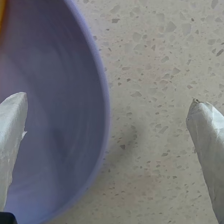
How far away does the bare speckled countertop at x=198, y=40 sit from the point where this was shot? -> ~13.0 centimetres
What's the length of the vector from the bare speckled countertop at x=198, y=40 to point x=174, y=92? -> ~3.1 centimetres
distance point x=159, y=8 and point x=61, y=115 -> ~8.0 centimetres
